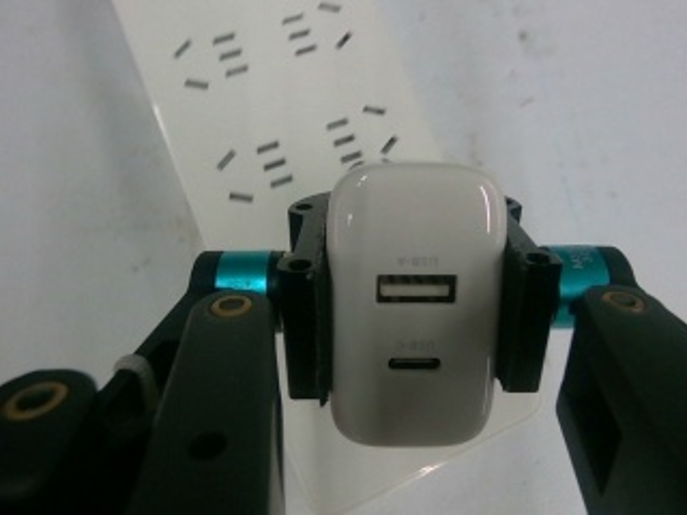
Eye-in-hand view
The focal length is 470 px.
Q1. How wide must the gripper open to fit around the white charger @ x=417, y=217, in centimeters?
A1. 3.4 cm

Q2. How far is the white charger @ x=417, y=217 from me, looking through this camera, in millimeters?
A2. 92 mm

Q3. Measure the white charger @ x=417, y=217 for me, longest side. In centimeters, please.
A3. 6.0 cm

